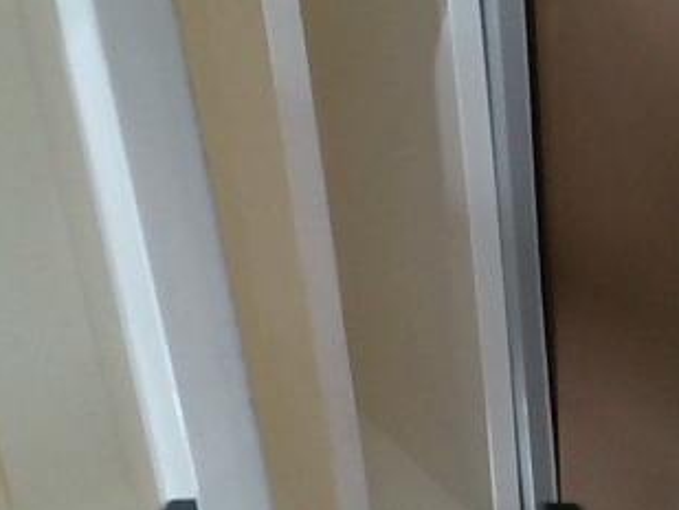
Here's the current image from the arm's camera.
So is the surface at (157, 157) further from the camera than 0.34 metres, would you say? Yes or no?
No
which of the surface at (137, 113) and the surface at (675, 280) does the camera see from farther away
The surface at (675, 280)
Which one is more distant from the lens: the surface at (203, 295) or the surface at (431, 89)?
The surface at (431, 89)
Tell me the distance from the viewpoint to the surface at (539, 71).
0.298 metres
